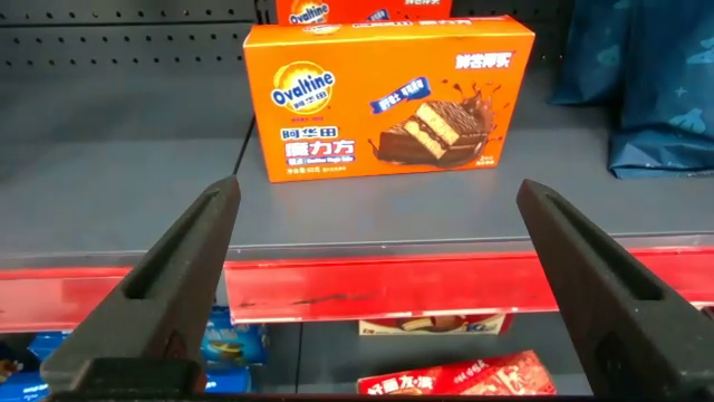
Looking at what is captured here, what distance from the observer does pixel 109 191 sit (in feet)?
0.89

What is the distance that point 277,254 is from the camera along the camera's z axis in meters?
0.23

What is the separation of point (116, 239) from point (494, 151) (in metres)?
0.27

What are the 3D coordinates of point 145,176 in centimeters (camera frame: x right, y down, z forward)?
(-16.4, -1.8, 28.5)

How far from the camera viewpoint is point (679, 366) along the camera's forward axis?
0.201 ft

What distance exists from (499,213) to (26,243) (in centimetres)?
30.6

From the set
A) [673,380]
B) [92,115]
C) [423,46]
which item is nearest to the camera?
[673,380]

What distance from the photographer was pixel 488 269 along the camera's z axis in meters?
0.23

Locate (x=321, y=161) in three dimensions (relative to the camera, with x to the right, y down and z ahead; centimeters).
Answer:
(-2.4, -2.8, 26.8)

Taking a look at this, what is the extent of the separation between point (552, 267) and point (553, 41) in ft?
1.51

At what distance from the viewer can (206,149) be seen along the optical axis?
0.32 m

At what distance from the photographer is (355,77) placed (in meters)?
0.23

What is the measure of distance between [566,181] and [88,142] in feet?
1.31

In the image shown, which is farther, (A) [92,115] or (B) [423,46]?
(A) [92,115]

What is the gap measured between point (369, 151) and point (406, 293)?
0.335 feet

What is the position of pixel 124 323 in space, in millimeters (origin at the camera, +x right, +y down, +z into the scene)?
(-43, 23, 68)

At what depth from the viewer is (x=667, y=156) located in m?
0.27

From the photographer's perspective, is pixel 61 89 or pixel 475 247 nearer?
pixel 475 247

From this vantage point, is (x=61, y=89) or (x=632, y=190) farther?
(x=61, y=89)

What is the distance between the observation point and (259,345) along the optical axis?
56.1cm

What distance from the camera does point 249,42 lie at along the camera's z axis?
0.707ft

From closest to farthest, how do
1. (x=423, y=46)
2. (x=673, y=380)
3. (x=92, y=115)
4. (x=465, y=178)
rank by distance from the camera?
(x=673, y=380), (x=423, y=46), (x=465, y=178), (x=92, y=115)

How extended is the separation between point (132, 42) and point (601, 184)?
0.50 m
